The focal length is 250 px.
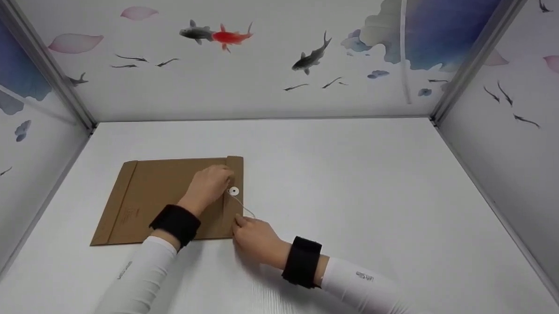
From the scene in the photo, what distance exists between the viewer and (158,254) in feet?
1.276

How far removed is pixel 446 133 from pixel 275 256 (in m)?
0.781

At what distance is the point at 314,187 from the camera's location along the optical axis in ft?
2.157

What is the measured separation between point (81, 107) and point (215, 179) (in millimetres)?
590

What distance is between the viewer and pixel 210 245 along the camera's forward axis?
549mm

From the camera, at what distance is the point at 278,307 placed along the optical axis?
1.584 feet

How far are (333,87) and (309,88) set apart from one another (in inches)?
3.04

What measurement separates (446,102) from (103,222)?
3.508 ft

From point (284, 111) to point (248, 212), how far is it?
39.0 cm

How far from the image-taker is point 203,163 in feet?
2.248

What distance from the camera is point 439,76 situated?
80.0cm

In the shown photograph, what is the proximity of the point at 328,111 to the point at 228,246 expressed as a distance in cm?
55.7

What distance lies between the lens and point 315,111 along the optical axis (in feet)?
2.828

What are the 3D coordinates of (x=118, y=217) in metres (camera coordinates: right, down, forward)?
(-0.378, 0.141, 0.574)

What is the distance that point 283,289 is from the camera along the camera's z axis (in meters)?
0.494

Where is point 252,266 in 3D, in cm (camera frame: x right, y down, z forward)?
(-5.7, 23.0, 52.0)

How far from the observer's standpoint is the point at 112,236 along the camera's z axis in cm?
54.5

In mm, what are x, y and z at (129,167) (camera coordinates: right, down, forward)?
(-410, 28, 669)
